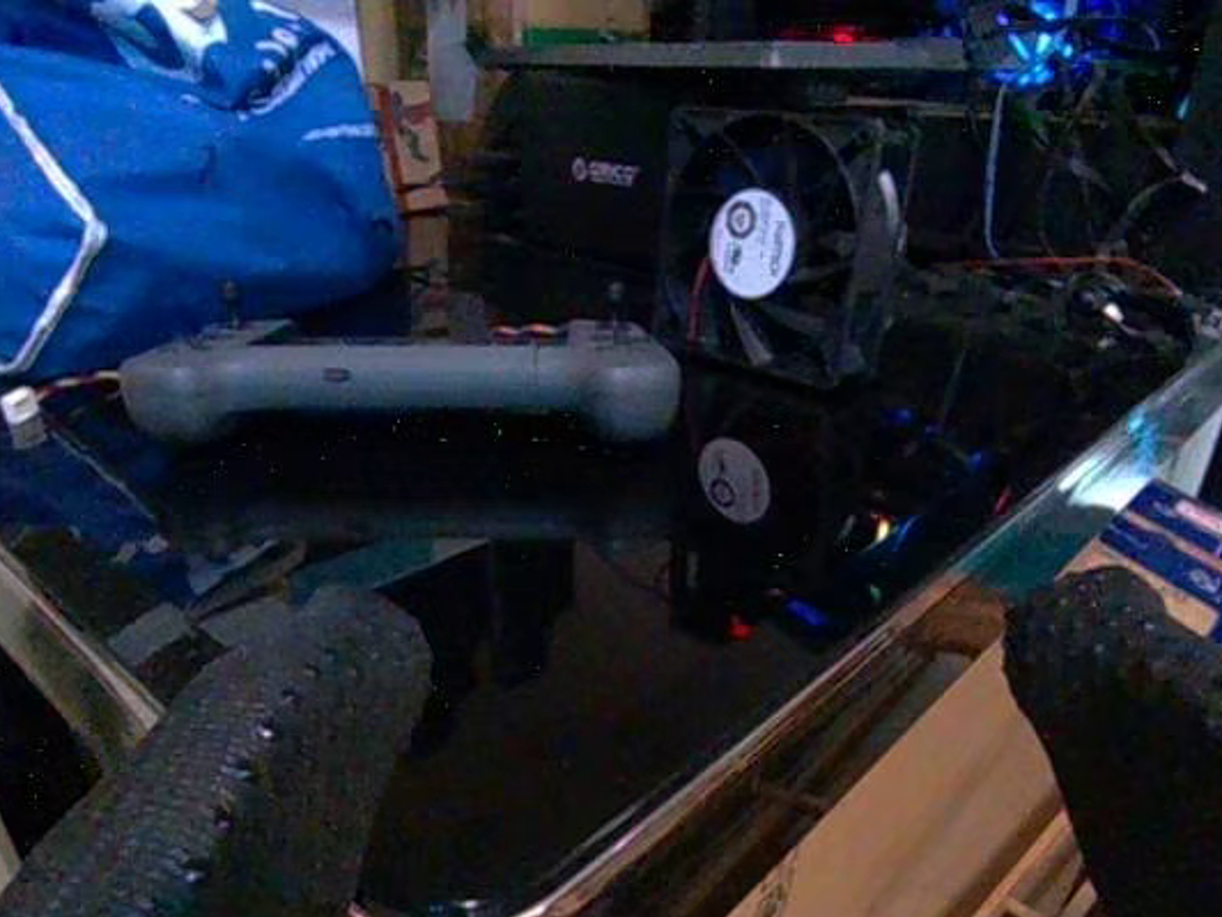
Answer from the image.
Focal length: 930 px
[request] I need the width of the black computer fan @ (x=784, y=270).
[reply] 0.112 m
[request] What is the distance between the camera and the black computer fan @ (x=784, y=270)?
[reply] 0.421 m
